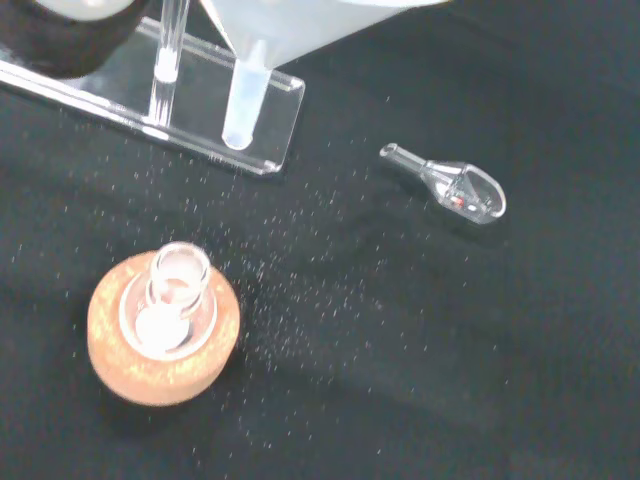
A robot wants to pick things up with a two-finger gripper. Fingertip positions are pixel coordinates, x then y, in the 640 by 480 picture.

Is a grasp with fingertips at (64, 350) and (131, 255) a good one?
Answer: No

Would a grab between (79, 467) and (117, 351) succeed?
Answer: No

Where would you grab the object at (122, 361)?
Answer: [[95, 280], [246, 297]]

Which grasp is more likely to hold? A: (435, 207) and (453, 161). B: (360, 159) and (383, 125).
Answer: A

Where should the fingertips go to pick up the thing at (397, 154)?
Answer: [[389, 183], [428, 148]]

